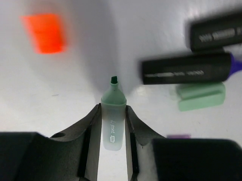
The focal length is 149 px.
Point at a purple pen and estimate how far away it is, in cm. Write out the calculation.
Pixel: (187, 72)
Edges: (141, 74), (231, 65)
Size in the image = √((231 - 141)² + (74 - 65)²) = 90 px
Actual size ≈ 7.5 cm
Depth = focal length × actual size / size in the image = 149 × 7.5 / 90 = 12.4 cm
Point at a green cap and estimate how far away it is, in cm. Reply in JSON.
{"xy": [200, 96], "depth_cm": 14.2}
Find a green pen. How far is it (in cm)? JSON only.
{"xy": [113, 126], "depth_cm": 14.7}
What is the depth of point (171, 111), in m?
0.172
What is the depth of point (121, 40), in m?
0.134
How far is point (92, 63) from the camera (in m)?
0.149
